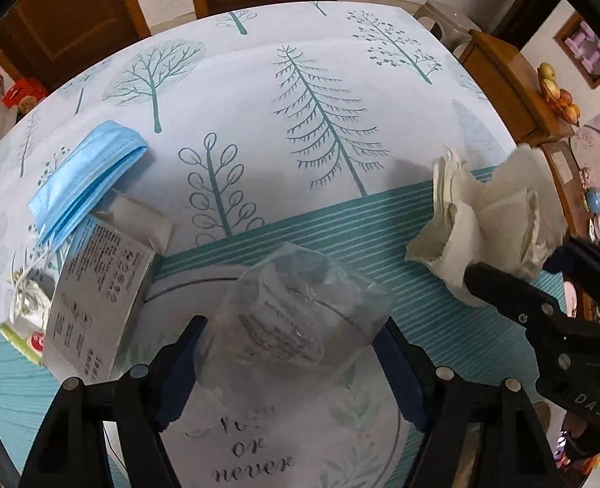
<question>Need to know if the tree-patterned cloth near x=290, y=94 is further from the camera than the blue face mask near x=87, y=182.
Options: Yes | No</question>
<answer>Yes</answer>
